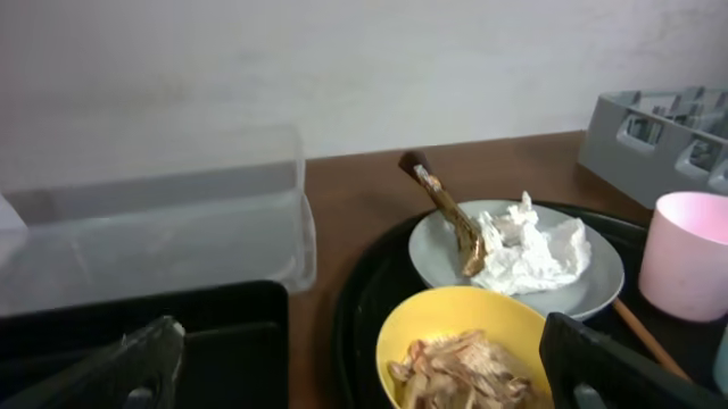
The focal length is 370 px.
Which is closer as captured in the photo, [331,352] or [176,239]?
[331,352]

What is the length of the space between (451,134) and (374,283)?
387 mm

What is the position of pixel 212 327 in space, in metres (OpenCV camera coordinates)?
(-0.128, 0.103, 0.310)

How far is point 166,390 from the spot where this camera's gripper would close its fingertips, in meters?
0.05

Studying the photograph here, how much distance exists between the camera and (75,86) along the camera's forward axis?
517 millimetres

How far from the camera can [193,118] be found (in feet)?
1.86

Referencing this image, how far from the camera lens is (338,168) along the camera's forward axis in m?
0.59

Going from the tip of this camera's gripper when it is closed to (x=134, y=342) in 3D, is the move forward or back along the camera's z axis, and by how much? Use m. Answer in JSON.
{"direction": "back", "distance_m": 0.018}

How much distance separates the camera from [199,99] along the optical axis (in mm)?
554

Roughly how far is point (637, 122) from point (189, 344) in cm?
56.3

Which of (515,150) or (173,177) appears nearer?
(173,177)

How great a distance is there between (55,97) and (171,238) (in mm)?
297

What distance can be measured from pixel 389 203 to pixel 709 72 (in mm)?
685

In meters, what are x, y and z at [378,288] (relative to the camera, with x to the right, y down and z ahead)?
(0.013, 0.077, 0.346)

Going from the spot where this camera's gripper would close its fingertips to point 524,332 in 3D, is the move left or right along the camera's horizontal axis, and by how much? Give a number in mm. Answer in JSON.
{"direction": "right", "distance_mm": 113}

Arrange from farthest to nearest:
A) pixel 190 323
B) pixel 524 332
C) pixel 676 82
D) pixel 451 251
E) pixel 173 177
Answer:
1. pixel 676 82
2. pixel 173 177
3. pixel 451 251
4. pixel 190 323
5. pixel 524 332

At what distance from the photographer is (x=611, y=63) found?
640mm

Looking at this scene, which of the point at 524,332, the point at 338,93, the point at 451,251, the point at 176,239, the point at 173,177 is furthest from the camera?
the point at 338,93

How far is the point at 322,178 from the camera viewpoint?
0.56 meters

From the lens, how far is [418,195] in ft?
1.66

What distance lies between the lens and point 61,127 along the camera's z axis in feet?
1.77

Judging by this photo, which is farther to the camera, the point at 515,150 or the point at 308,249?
the point at 515,150

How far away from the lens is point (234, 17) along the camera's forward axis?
0.51m

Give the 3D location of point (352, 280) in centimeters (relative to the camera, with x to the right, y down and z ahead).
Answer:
(-1.1, 6.7, 33.4)

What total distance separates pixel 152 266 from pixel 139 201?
167 mm

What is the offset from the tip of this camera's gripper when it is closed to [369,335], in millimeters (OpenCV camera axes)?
(5, 72, 206)

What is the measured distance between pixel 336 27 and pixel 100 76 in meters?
0.34
